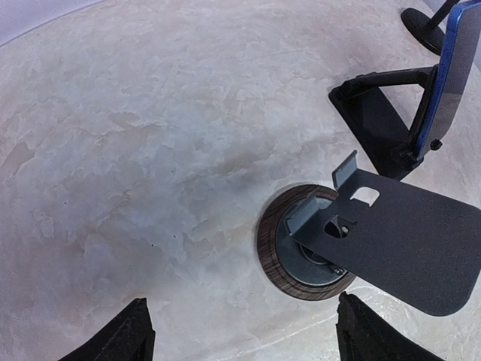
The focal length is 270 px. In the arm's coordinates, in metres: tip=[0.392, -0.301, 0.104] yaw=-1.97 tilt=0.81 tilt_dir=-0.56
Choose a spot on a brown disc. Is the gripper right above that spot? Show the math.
Brown disc: pixel (279, 277)
Where the gripper would land: (223, 294)
Error right in the picture ≈ 0.042 m
Error up in the picture ≈ 0.011 m
Picture right, in the arm's axes = (cos(yaw), sin(yaw)) = (cos(-1.97), sin(-1.97)) = (-0.389, -0.921)
Picture up, in the arm's axes = (-sin(yaw), cos(yaw)) = (0.921, -0.389)
Move = error right × picture right + error up × picture up = 0.042 × (-0.389, -0.921) + 0.011 × (0.921, -0.389) = (-0.006, -0.043) m
New position = tip + move = (0.392, -0.301) + (-0.006, -0.043) = (0.386, -0.344) m
Length of the move = √((-0.006)² + (-0.043)²) = 0.043 m
Lined up (within 0.02 m)? 0.043 ≥ 0.02, so no
